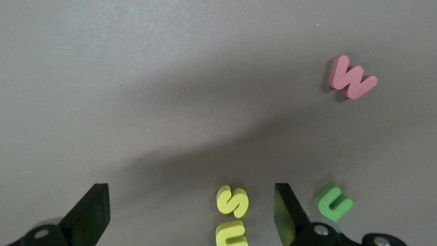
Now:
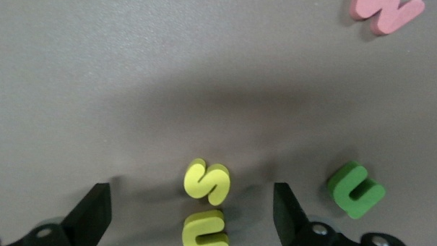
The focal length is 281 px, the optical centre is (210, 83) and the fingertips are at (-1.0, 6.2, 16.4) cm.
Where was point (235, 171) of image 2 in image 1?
[251, 192]
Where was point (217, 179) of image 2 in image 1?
[239, 200]
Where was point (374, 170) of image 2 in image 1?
[345, 189]
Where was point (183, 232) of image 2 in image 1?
[216, 236]
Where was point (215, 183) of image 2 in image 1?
[238, 203]
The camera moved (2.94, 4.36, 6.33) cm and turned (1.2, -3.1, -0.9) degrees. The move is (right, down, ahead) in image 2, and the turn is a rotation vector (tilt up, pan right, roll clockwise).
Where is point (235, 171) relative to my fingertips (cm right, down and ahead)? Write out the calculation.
In image 1: (251, 192)
Lens distortion: small
Without the rotation = (251, 192) rotated by (-1.2, 3.1, 0.9) degrees = (265, 201)
Shift in x = 265 − 235 = 30 px
Pixels from centre = 265 − 210 = 55 px
Depth = (focal length × move right − pixels from centre × move ahead) ÷ shift = (281 × 2.94 − 55 × 6.33) ÷ 30 = (826.14 − 348.15) ÷ 30 = 477.99 ÷ 30 = 15.9 cm
Right of the camera = (x − centre x) × depth ÷ focal length = (235 − 210) × 15.9 ÷ 281 = 1.4 cm
Down from the camera = (y − centre y) × depth ÷ focal length = (171 − 83) × 15.9 ÷ 281 = 5.0 cm
From the fingertips = (right, down, depth) − fingertips = (1.4, 5.0, 15.9) − (-1.0, 6.2, 16.4) = (2.4, -1.2, -0.5) cm
Would closing now pinch that exact spot? maybe
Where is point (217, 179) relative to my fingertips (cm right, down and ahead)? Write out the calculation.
In image 1: (239, 200)
Lens distortion: small
Without the rotation = (239, 200) rotated by (-1.2, 3.1, 0.9) degrees = (253, 208)
Shift in x = 253 − 217 = 36 px
Pixels from centre = 253 − 210 = 43 px
Depth = (focal length × move right − pixels from centre × move ahead) ÷ shift = (281 × 2.94 − 43 × 6.33) ÷ 36 = (826.14 − 272.19) ÷ 36 = 553.95 ÷ 36 = 15.4 cm
Right of the camera = (x − centre x) × depth ÷ focal length = (217 − 210) × 15.4 ÷ 281 = 0.4 cm
Down from the camera = (y − centre y) × depth ÷ focal length = (179 − 83) × 15.4 ÷ 281 = 5.3 cm
From the fingertips = (right, down, depth) − fingertips = (0.4, 5.3, 15.4) − (-1.0, 6.2, 16.4) = (1.4, -0.9, -1.0) cm
Would closing now pinch that exact spot? yes
